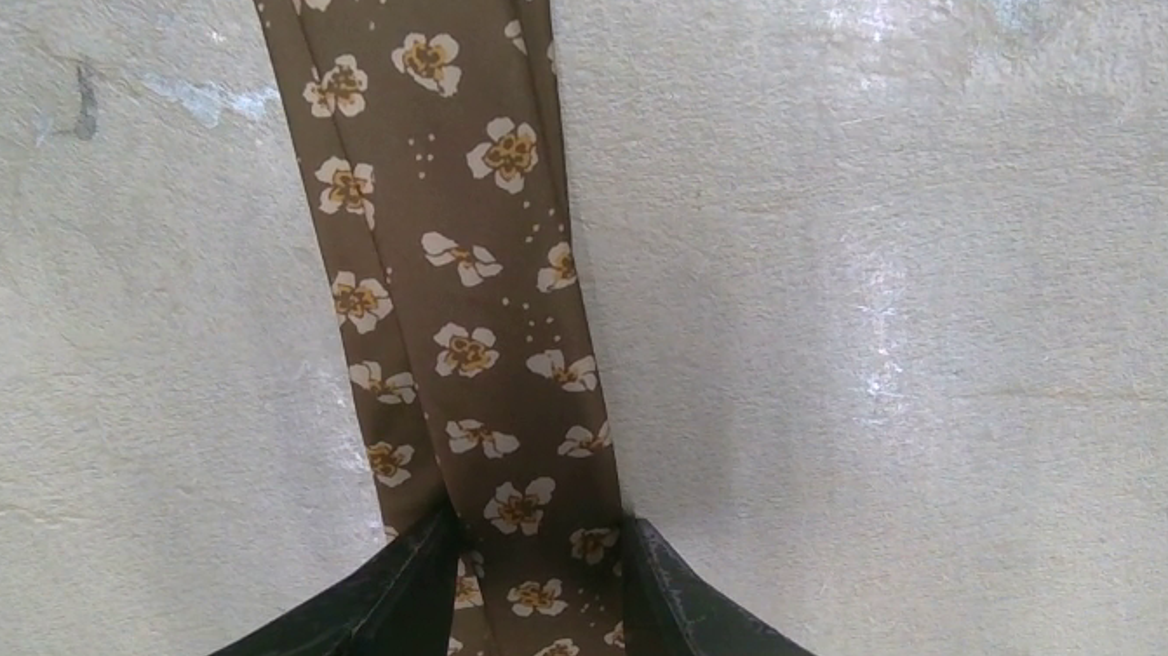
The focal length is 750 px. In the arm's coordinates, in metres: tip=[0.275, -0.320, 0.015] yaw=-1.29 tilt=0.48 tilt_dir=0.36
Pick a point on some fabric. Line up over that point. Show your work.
Fabric: at (415, 63)
Where the gripper would land: (538, 529)
Gap right in the image ≈ -0.019 m
Gap up in the image ≈ 0.083 m
Image right, in the arm's axes = (cos(yaw), sin(yaw)) = (cos(-1.29), sin(-1.29)) = (0.277, -0.961)
Image up, in the arm's axes = (-sin(yaw), cos(yaw)) = (0.961, 0.277)
Move = gap right * image right + gap up * image up = -0.019 * (0.277, -0.961) + 0.083 * (0.961, 0.277) = (0.074, 0.041) m
Goal = tip + move = (0.275, -0.320) + (0.074, 0.041) = (0.349, -0.279) m
Length of the move = sqrt(0.074^2 + 0.041^2) = 0.085 m
Lined up before moving (within 0.02 m)? 0.085 >= 0.02, so no
